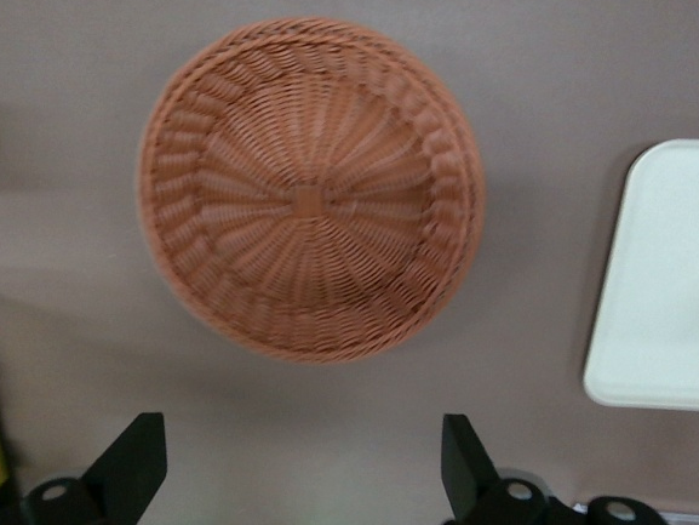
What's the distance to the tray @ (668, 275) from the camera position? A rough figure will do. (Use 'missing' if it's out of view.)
About 447 mm from the camera.
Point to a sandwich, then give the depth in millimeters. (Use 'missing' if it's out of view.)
missing
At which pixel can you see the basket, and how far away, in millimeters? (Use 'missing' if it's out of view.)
(310, 187), 427 mm
